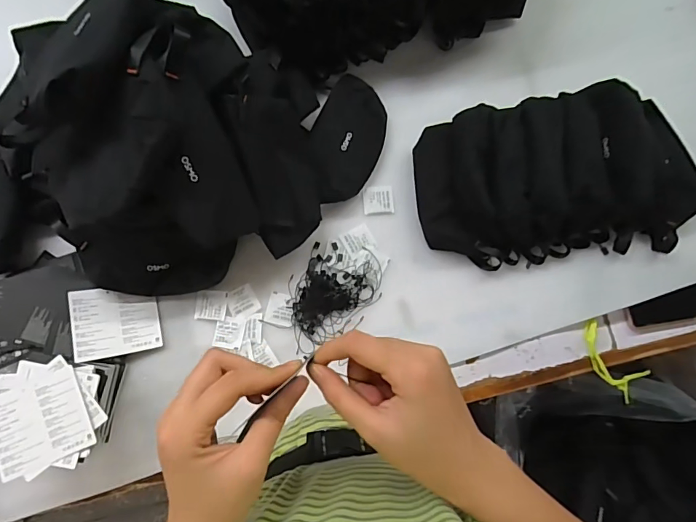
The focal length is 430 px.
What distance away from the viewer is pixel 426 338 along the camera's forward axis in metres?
0.584

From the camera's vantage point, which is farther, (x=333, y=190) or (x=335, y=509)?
(x=333, y=190)

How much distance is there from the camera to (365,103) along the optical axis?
1.941 ft

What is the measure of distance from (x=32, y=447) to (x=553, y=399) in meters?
0.743

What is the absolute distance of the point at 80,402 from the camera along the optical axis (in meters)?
0.457

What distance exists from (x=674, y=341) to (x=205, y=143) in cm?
66.3

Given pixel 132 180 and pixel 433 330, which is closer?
pixel 132 180

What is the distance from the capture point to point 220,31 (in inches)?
17.48

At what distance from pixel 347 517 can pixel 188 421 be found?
0.121 m

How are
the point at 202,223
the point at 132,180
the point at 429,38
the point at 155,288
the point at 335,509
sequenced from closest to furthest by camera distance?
the point at 335,509 → the point at 132,180 → the point at 202,223 → the point at 155,288 → the point at 429,38

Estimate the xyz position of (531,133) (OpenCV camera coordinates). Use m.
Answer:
(0.236, -0.164, 0.558)

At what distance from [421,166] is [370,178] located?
0.073 metres

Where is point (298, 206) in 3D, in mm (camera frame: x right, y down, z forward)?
(-61, -68, 530)

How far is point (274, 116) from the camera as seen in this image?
48.6 centimetres

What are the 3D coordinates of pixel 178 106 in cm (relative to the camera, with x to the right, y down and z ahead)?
(-16.9, -15.3, 42.5)

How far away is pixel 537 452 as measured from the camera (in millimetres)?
825

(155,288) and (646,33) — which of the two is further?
(646,33)

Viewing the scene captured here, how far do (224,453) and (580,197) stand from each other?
0.492 m

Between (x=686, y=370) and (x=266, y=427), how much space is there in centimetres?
65.7

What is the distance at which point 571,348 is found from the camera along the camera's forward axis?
1.919ft

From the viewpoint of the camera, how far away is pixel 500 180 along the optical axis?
1.801ft

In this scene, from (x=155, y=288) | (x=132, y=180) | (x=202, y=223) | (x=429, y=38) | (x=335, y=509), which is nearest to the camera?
(x=335, y=509)

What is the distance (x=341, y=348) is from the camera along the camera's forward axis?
26.2 centimetres
